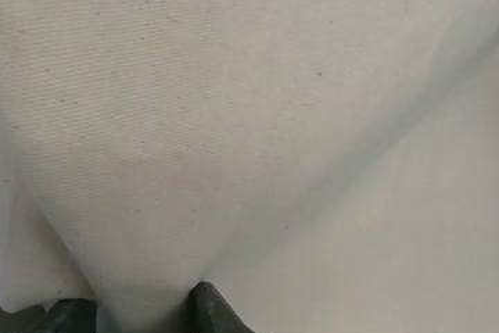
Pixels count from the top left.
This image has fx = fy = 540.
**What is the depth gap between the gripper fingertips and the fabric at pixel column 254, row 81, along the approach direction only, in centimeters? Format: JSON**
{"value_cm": 4.9}

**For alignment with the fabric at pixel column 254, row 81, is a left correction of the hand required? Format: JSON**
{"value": false}

